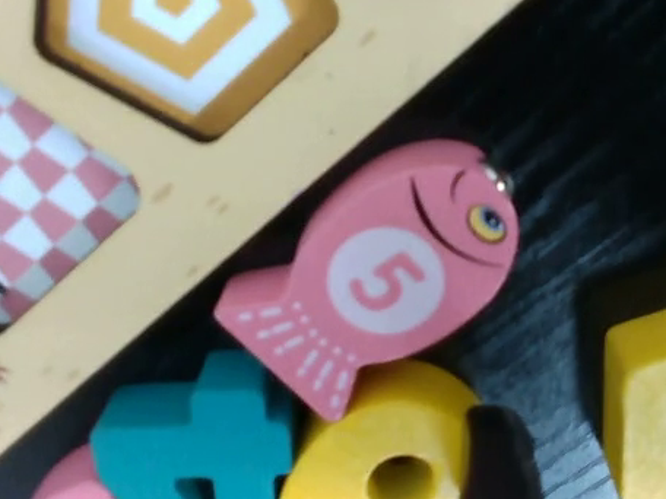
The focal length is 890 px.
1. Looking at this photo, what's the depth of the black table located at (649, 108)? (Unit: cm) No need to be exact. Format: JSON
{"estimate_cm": 12}
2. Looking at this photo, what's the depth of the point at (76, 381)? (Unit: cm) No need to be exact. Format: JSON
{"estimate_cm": 13}
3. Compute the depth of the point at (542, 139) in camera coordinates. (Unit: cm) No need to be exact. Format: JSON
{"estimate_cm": 12}
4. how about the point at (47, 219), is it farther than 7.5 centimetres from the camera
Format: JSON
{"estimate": true}
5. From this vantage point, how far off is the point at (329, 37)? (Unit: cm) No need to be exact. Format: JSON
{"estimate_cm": 11}
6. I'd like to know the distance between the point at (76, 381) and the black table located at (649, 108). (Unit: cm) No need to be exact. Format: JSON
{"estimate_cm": 9}
